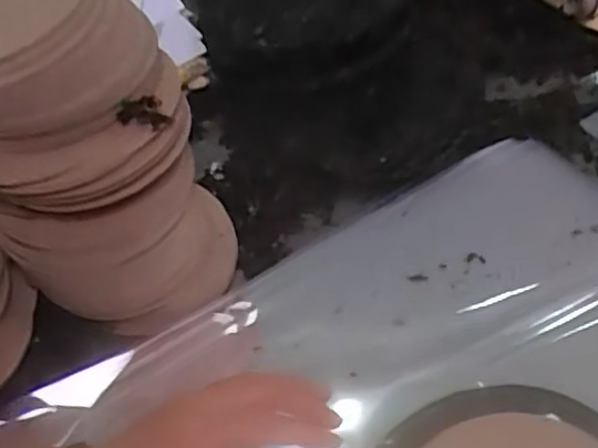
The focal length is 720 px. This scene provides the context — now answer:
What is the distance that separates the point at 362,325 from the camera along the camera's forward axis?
532 mm

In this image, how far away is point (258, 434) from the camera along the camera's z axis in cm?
35.2

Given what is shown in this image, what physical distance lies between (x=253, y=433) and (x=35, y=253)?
22.6cm

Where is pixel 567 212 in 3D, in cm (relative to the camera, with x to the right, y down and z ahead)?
(21.9, -0.8, 58.0)

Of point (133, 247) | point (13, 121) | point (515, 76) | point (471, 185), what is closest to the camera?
point (13, 121)

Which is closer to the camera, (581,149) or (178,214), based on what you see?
(178,214)

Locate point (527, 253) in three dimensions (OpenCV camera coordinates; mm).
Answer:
(180, 24, 558)

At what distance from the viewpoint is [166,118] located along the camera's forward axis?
18.39 inches

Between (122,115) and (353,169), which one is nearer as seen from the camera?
(122,115)

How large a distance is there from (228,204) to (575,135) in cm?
31.4

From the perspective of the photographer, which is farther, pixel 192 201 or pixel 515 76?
pixel 515 76

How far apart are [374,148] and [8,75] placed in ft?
1.010

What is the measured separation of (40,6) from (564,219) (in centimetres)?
40.8

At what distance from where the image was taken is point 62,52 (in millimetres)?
432

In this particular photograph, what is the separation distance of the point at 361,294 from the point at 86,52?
251 mm

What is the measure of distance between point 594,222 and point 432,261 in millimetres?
138

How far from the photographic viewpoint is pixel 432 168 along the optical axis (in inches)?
24.93

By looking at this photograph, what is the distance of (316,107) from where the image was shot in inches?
27.27

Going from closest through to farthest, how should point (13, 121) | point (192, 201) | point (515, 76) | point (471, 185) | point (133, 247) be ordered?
point (13, 121), point (133, 247), point (192, 201), point (471, 185), point (515, 76)

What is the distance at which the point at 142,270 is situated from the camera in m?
0.503

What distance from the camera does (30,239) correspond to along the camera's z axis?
494mm

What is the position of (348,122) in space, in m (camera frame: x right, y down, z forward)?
(0.047, -0.091, 0.686)

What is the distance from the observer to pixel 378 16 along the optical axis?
2.252ft
